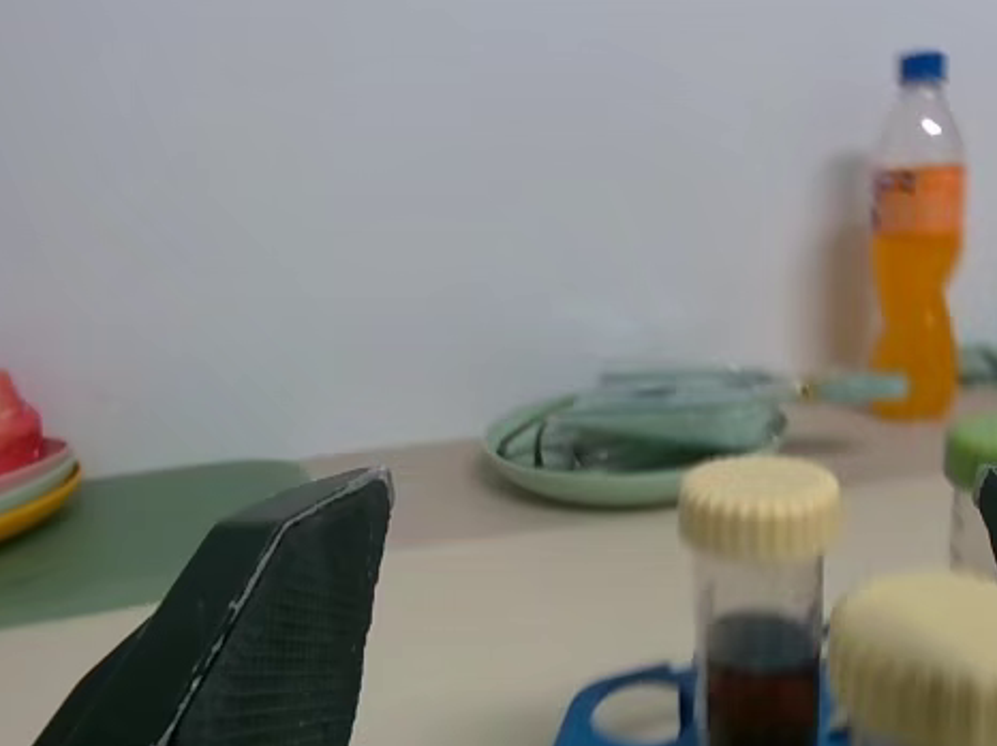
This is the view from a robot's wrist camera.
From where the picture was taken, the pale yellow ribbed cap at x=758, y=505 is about 16.3 centimeters away.
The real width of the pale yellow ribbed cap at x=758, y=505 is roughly 3.2 centimeters.
